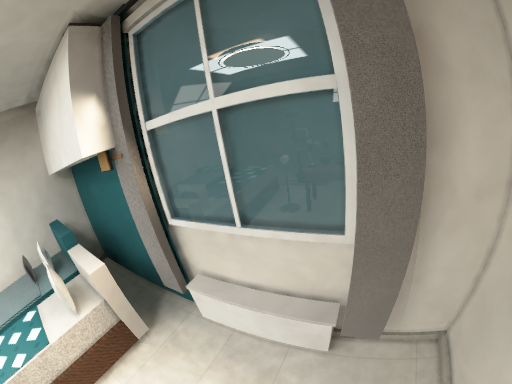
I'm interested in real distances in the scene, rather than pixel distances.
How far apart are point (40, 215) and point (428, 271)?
4185 mm

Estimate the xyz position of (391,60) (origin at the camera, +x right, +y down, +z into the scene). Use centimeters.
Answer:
(43.3, -42.0, 48.2)

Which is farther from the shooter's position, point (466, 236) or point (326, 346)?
point (326, 346)

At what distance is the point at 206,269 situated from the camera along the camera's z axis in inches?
63.95

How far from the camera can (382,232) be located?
71.3 centimetres

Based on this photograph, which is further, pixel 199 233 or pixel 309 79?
pixel 199 233

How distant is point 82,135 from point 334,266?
1.770 metres

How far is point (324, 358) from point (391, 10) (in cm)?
193.9

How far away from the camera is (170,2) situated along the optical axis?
31.55 inches

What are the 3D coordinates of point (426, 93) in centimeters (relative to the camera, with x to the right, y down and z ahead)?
(69.2, -40.0, 58.9)

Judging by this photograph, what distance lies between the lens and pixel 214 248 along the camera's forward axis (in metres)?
1.463

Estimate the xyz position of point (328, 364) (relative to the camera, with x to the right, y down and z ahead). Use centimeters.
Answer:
(51.3, 122.0, 107.4)

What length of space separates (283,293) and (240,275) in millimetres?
341

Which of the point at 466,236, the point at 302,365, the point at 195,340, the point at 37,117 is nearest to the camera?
the point at 466,236

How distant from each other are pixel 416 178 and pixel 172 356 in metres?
2.007

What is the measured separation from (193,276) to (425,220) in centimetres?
182.6

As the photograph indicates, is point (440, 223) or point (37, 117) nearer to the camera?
point (440, 223)

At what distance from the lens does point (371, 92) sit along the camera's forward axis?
0.557 metres

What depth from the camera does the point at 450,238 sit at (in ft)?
2.387

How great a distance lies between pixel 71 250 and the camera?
1.461 metres

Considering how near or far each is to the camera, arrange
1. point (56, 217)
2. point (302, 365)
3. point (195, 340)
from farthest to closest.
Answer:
point (56, 217)
point (195, 340)
point (302, 365)

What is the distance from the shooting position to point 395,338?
41.56 inches

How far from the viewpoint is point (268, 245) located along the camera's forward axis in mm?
1232
